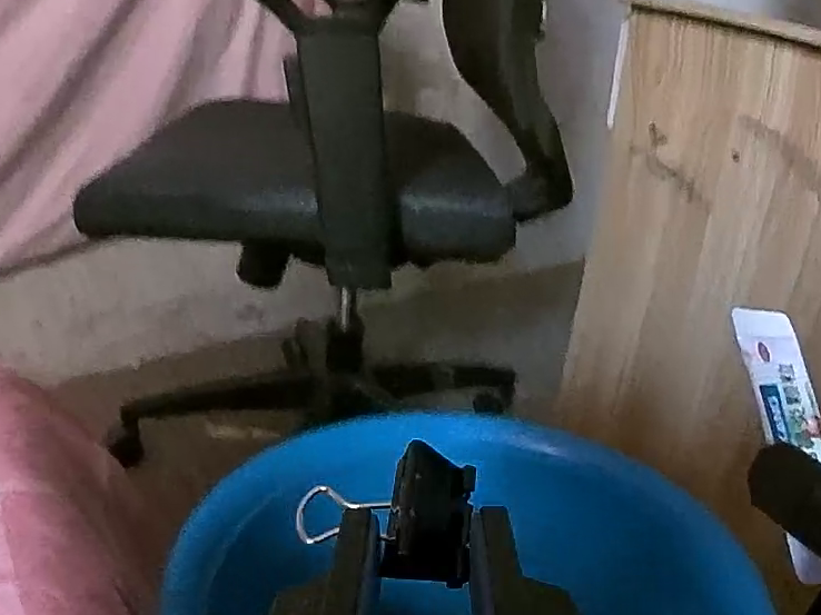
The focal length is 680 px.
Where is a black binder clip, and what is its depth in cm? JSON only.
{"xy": [431, 507], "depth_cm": 12.4}
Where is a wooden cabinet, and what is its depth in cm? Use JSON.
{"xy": [781, 229], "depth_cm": 53.9}
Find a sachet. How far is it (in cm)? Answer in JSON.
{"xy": [787, 396], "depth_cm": 17.0}
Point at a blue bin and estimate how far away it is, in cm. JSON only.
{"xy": [648, 496], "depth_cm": 34.4}
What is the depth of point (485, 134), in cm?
144.2
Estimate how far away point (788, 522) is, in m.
0.143
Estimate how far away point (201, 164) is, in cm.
63.3
